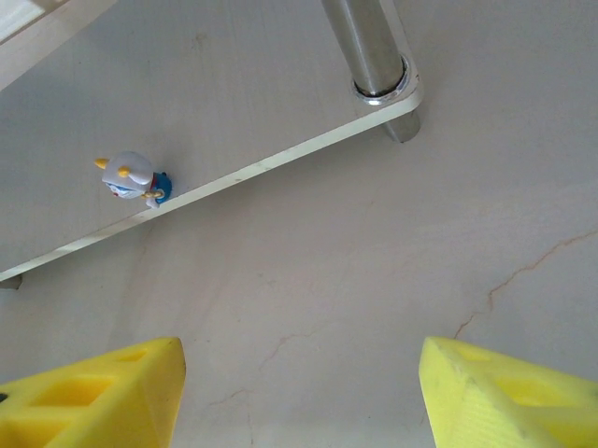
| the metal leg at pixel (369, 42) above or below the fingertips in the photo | above |
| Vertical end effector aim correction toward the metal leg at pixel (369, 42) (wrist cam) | up |
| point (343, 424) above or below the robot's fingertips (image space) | below |
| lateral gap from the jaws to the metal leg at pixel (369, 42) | right by 3 cm |
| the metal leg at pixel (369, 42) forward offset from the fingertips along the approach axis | 11 cm |
